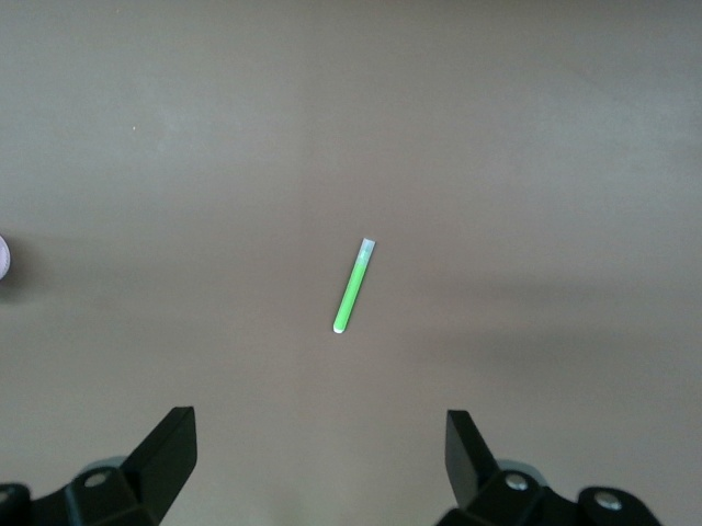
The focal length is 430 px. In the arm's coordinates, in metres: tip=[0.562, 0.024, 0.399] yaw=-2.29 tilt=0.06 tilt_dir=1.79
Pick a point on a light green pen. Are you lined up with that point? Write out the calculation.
Light green pen: at (366, 247)
Where the gripper would land: (352, 260)
Offset right in the image ≈ 0.019 m
Offset up in the image ≈ 0.019 m
Image right, in the arm's axes = (cos(yaw), sin(yaw)) = (cos(-2.29), sin(-2.29)) = (-0.659, -0.752)
Image up, in the arm's axes = (-sin(yaw), cos(yaw)) = (0.752, -0.659)
Move = offset right · image right + offset up · image up = 0.019 · (-0.659, -0.752) + 0.019 · (0.752, -0.659) = (0.002, -0.027) m
New position = tip + move = (0.562, 0.024) + (0.002, -0.027) = (0.564, -0.003) m
Distance to move = √(0.002² + (-0.027)²) = 0.027 m
Lined up (within 0.02 m)? 0.027 ≥ 0.02, so no
